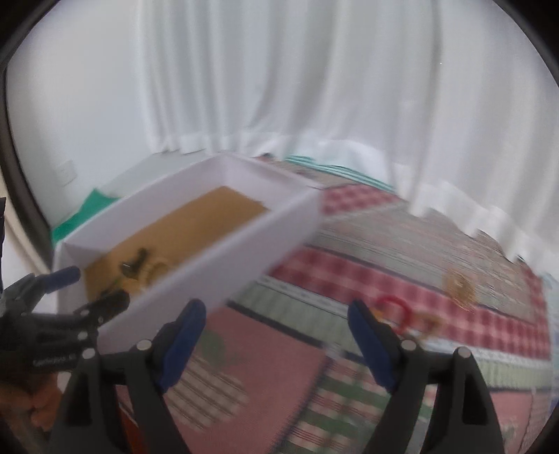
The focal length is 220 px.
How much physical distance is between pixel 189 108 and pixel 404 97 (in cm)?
74.6

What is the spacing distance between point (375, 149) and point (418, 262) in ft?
1.118

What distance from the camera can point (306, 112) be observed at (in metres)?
0.528

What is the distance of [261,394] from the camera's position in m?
0.206

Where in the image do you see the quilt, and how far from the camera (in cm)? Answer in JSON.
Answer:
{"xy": [349, 279], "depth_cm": 32.3}

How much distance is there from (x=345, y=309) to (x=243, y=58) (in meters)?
0.729

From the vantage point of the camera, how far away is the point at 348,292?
306mm

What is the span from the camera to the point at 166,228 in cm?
42.9

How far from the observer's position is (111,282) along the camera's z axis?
324mm

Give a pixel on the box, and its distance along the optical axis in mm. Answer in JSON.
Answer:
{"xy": [224, 251], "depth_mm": 248}

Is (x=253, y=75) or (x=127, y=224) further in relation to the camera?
(x=253, y=75)

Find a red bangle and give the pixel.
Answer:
(395,307)

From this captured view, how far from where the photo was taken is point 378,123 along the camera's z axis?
1.491 feet

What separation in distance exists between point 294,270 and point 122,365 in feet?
0.987

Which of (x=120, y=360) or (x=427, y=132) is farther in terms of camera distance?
(x=427, y=132)

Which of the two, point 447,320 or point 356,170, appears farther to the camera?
point 356,170

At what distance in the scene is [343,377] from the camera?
0.215 metres

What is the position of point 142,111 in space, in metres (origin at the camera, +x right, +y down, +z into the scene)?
(-0.637, -0.621, 0.736)

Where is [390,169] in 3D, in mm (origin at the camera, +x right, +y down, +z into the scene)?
(306, -192, 494)

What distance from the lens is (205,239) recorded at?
1.311 ft
